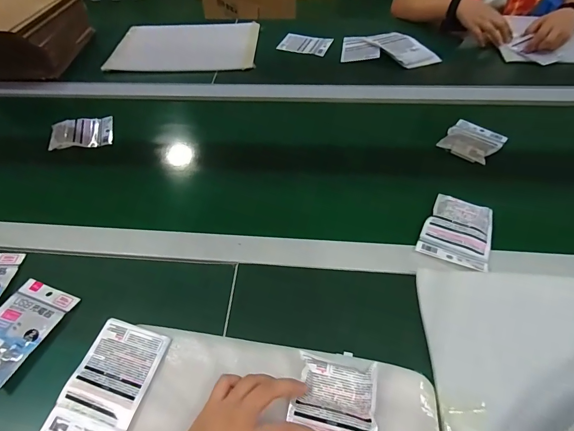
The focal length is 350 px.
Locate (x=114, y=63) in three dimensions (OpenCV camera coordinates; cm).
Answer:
(-47.0, -41.5, 89.9)

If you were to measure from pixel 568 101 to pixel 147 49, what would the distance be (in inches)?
44.15

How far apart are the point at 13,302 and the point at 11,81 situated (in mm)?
729

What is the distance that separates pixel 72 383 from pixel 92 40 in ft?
3.293

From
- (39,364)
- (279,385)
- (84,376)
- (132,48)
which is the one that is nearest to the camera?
(279,385)

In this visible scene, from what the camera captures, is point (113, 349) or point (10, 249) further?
point (10, 249)

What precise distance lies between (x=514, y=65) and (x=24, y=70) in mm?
1248

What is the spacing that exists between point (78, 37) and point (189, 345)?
96.8 centimetres

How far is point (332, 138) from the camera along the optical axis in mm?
871

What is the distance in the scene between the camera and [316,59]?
92.0cm

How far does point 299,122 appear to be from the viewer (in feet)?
2.864

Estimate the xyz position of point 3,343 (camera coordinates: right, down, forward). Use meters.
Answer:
(-0.367, 0.164, 0.432)

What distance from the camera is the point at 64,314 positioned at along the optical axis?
0.475 metres

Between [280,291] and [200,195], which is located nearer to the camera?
[280,291]

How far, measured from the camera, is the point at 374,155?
0.858 m

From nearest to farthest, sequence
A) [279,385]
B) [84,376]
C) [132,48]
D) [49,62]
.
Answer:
[279,385] → [84,376] → [49,62] → [132,48]

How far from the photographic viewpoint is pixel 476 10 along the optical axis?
0.899 m

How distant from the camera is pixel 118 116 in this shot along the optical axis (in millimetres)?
932

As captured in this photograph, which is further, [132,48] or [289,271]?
[132,48]

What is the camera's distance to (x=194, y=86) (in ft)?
2.838

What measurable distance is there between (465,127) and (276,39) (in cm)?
56.0

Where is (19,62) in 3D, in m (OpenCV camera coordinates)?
(-0.684, -0.391, 0.830)

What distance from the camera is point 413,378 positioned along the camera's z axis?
42.2 cm
